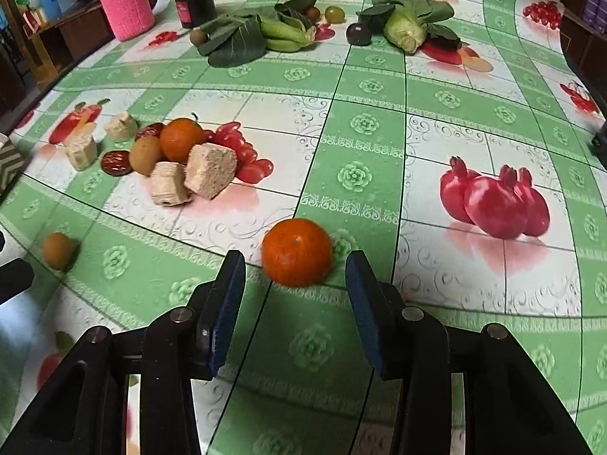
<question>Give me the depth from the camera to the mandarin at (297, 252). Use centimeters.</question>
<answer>12.2 cm.</answer>
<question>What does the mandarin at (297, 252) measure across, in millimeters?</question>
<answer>33 mm.</answer>
